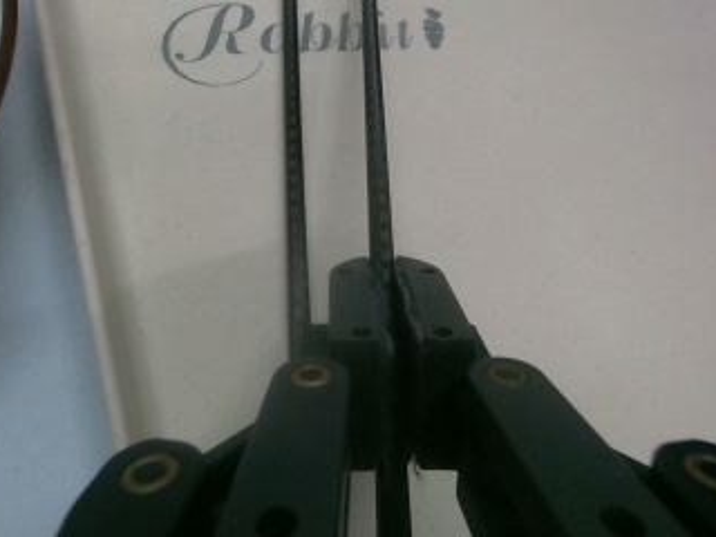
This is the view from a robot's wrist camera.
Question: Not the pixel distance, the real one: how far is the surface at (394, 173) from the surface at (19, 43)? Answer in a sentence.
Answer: The surface at (394, 173) and the surface at (19, 43) are 0.107 meters apart.

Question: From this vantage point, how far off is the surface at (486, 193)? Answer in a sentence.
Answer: Looking through the camera, the surface at (486, 193) is about 0.156 meters away.

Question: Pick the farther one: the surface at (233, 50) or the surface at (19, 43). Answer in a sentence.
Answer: From the camera's viewpoint, the farther of the surface at (233, 50) and the surface at (19, 43) is the surface at (233, 50).

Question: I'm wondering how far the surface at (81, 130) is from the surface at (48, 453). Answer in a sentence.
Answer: The straight-line distance between the surface at (48, 453) and the surface at (81, 130) is 0.076 meters.

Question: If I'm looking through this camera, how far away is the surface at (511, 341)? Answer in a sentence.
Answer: The range from the camera to the surface at (511, 341) is 0.139 meters.

